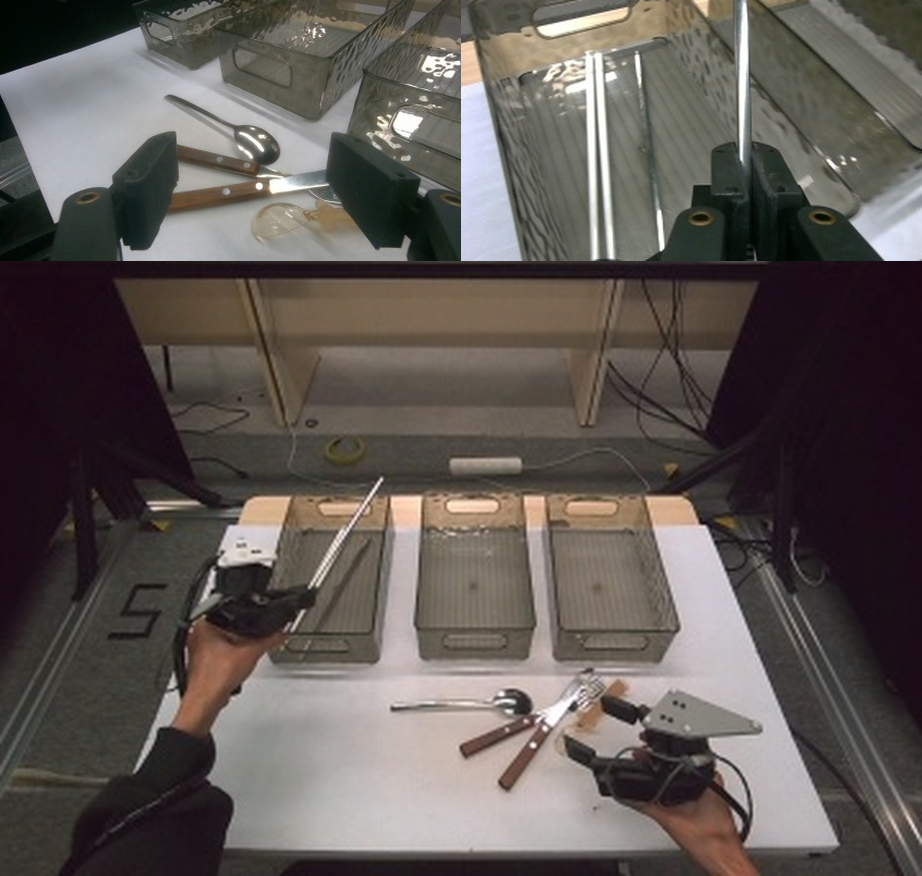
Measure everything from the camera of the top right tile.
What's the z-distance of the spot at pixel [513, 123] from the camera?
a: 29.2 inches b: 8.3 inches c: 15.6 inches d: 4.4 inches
b
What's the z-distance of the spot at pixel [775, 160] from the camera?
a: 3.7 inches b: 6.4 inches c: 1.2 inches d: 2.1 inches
a
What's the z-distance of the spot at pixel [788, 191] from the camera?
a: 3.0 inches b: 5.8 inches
a
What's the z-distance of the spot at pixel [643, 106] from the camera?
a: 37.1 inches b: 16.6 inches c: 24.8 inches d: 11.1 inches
d
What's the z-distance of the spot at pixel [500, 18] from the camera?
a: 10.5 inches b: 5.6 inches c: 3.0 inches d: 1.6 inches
a
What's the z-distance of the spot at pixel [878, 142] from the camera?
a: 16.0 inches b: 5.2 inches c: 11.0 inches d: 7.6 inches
d
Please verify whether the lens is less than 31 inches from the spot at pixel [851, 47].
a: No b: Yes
b
